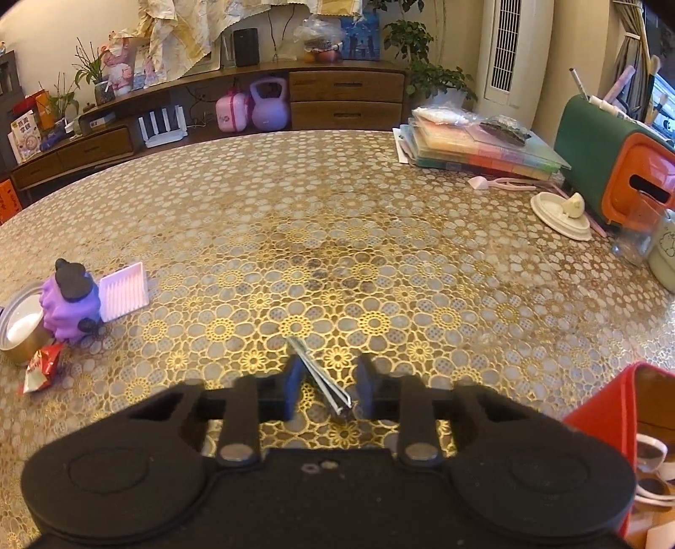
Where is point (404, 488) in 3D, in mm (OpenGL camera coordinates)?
(13, -35, -47)

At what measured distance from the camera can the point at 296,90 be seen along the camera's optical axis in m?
1.17

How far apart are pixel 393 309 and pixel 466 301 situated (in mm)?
55

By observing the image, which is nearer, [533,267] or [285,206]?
[533,267]

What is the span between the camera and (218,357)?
0.18m

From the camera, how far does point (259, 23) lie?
45.06 inches

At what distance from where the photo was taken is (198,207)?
292mm

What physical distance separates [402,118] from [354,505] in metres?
1.52

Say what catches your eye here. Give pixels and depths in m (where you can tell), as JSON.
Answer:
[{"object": "pink ridged tray", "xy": [125, 292], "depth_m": 0.209}, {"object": "toy", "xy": [70, 302], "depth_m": 0.157}, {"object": "white dish", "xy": [561, 216], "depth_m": 0.286}, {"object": "green-and-orange box", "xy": [612, 169]}, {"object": "slim metal clipper", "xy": [319, 376], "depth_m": 0.157}, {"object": "red container", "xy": [603, 422]}]

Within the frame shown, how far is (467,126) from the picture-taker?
0.33 meters

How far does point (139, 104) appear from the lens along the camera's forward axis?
1.23m

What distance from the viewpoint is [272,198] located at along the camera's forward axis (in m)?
0.30

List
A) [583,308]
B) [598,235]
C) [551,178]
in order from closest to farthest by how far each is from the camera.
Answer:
[583,308] → [598,235] → [551,178]

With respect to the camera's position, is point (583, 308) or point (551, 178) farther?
point (551, 178)

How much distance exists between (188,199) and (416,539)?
347mm

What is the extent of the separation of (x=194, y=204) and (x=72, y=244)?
0.516 ft

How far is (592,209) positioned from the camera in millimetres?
273

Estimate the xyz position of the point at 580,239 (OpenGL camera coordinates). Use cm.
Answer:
(27.2, 5.4, -26.0)
